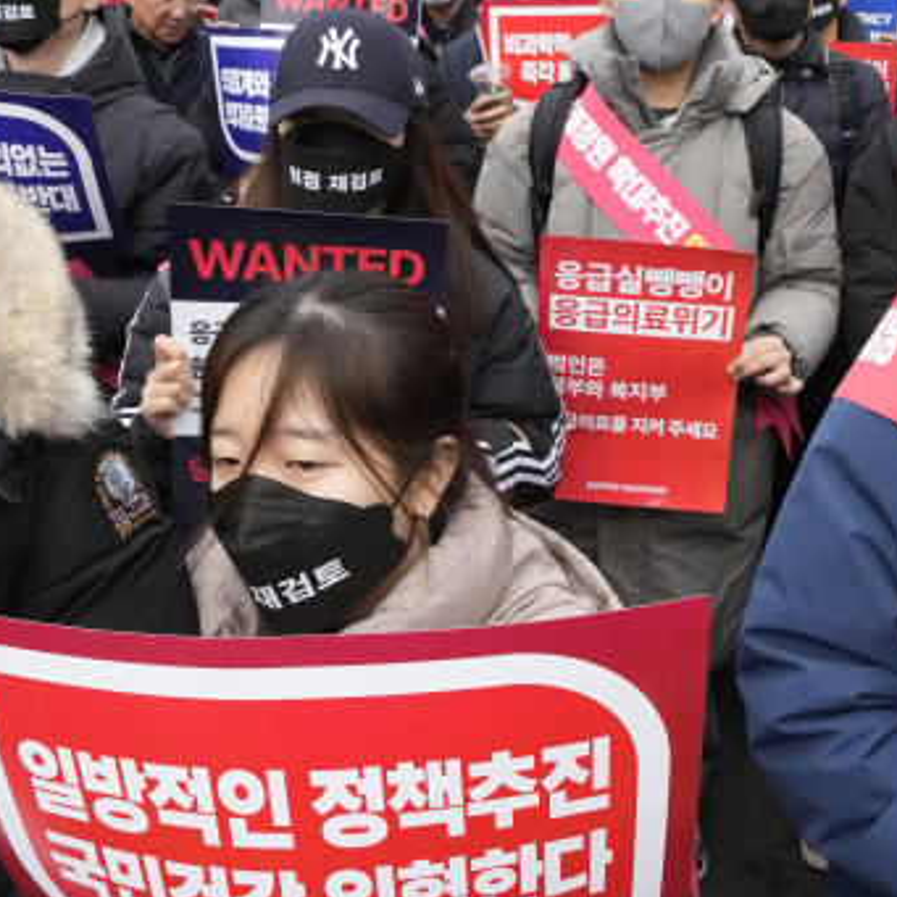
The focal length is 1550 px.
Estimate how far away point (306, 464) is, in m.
0.929
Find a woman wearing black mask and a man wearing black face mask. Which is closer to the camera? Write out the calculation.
Woman wearing black mask: pixel (377, 174), depth ≈ 145.2 cm
Man wearing black face mask: pixel (80, 64), depth ≈ 186.9 cm
Compare the depths: 145.2 < 186.9
Closer to the camera: woman wearing black mask
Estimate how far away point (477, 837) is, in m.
0.767
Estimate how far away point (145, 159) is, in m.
1.762
